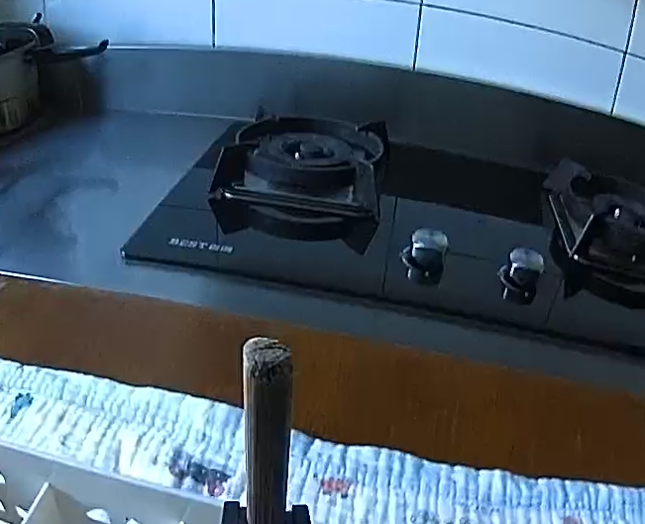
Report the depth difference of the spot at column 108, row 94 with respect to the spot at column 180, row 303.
47.5 centimeters

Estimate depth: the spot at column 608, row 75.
88.0 centimeters

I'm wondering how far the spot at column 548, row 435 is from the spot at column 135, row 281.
41.5 centimeters

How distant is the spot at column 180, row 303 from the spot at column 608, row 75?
76.3 centimeters

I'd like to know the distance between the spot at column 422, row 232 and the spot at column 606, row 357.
23.7 centimeters

